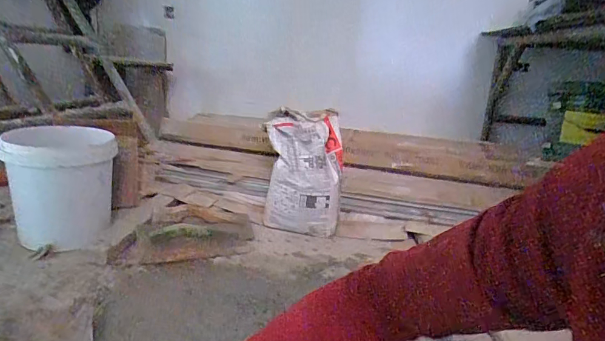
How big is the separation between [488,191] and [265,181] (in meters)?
0.84

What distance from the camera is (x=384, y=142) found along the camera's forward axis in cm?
163.8

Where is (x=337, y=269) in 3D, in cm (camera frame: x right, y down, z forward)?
(10.4, 29.1, 117.4)

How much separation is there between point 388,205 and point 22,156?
116.0cm

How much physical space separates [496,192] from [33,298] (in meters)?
1.46

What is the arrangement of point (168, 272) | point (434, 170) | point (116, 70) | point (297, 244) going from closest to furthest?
point (168, 272), point (297, 244), point (434, 170), point (116, 70)

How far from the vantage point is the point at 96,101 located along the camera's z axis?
166.2 centimetres

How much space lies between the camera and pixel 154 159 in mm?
1589

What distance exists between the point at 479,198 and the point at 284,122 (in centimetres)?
78.2

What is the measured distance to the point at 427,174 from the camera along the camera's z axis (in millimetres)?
1592

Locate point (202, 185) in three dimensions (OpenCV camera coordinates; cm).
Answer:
(-37.8, 5.6, 151.8)

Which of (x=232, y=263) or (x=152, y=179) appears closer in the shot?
(x=232, y=263)

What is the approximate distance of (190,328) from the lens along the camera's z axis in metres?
0.78

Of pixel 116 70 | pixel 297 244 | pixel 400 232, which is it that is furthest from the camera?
pixel 116 70

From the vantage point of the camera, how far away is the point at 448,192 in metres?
1.53

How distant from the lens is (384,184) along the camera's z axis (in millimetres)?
1547

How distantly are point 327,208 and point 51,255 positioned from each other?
81.1 cm

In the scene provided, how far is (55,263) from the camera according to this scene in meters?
1.06

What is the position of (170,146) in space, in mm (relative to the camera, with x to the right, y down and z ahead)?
(-542, -99, 1646)

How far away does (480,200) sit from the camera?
148.1 centimetres

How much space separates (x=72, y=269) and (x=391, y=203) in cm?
105.2

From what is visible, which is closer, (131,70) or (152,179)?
(152,179)

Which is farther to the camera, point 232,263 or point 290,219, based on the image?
point 290,219
